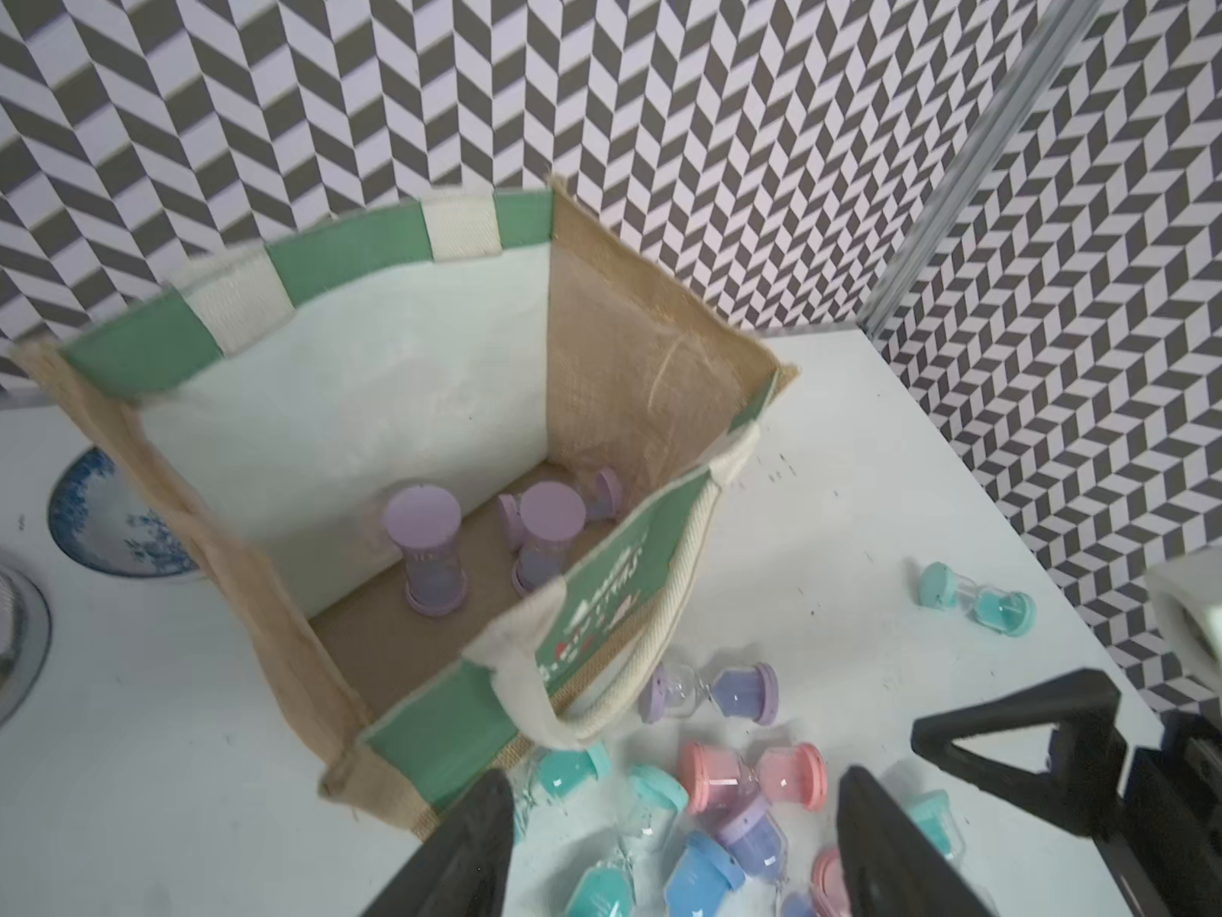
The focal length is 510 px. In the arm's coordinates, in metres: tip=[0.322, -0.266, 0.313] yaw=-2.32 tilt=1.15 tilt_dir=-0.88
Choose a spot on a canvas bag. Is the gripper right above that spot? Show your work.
Canvas bag: pixel (452, 341)
Spot straight below the gripper: (509, 867)
Offset right in the picture ~ -0.084 m
Offset up in the picture ~ 0.249 m
Picture right, in the arm's axes = (cos(yaw), sin(yaw)) = (cos(-2.32), sin(-2.32)) = (-0.681, -0.732)
Picture up, in the arm's axes = (-sin(yaw), cos(yaw)) = (0.732, -0.681)
Move = offset right * picture right + offset up * picture up = -0.084 * (-0.681, -0.732) + 0.249 * (0.732, -0.681) = (0.239, -0.108) m
Target = tip + move = (0.322, -0.266) + (0.239, -0.108) = (0.561, -0.374) m
Distance to move = sqrt(0.239**2 + (-0.108)**2) = 0.262 m
Lined up (within 0.02 m)? 0.262 >= 0.02, so no
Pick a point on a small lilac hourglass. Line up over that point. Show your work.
Small lilac hourglass: pixel (421, 513)
Spot straight below the gripper: (509, 867)
Offset right in the picture ~ -0.086 m
Offset up in the picture ~ 0.166 m
Picture right, in the arm's axes = (cos(yaw), sin(yaw)) = (cos(-2.32), sin(-2.32)) = (-0.681, -0.732)
Picture up, in the arm's axes = (-sin(yaw), cos(yaw)) = (0.732, -0.681)
Move = offset right * picture right + offset up * picture up = -0.086 * (-0.681, -0.732) + 0.166 * (0.732, -0.681) = (0.180, -0.050) m
Target = tip + move = (0.322, -0.266) + (0.180, -0.050) = (0.502, -0.316) m
Distance to move = sqrt(0.180**2 + (-0.050)**2) = 0.187 m
Lined up already (within 0.02 m)? 0.187 >= 0.02, so no
